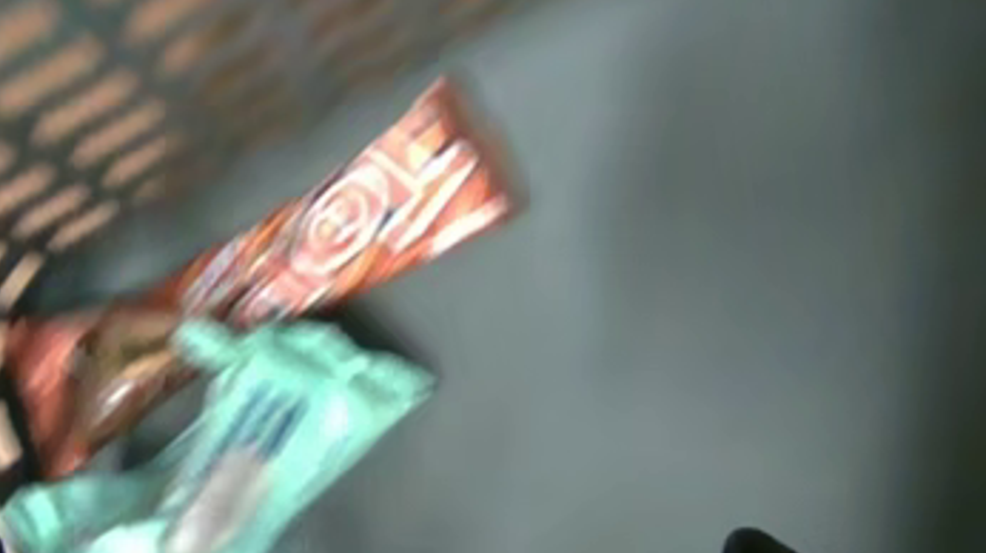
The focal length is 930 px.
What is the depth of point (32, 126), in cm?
22.2
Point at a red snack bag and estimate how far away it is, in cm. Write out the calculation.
Location: (420, 195)
Endpoints: (23, 410), (489, 139)
Size in pixels = sqrt((489 - 23)**2 + (410 - 139)**2) = 539 px
Physical size ~ 17.7 cm
Distance from the camera = focal length * physical size / size in pixels = 930 * 17.7 / 539 = 30.5 cm
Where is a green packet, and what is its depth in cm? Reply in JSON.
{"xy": [155, 537], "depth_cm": 27.1}
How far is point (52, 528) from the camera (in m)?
0.275
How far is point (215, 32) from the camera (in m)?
0.222
